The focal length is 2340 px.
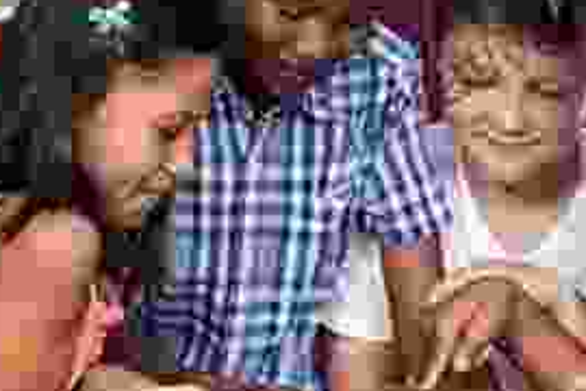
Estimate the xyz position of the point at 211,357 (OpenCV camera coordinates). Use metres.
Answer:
(-0.08, 0.15, 2.18)

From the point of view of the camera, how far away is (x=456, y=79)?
2.13 meters

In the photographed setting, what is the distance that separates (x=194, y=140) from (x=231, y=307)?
0.16m

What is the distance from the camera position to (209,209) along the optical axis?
2.13m

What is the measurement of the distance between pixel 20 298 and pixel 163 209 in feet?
0.89

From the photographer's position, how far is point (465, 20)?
6.93 ft

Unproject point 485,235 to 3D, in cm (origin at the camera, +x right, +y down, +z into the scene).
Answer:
(18, 4, 215)

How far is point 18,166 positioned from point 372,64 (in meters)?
0.36

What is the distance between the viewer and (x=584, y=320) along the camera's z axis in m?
2.05

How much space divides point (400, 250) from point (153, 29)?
1.07ft

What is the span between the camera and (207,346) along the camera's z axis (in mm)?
2174

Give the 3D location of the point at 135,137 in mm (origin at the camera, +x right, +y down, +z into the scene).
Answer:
(-131, -48, 1941)

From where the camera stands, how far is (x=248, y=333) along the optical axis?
216 centimetres

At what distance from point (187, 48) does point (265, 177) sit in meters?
0.20

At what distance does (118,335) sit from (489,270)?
38cm

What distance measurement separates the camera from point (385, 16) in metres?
2.75

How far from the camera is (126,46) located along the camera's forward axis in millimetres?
1960

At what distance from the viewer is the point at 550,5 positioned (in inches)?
79.2
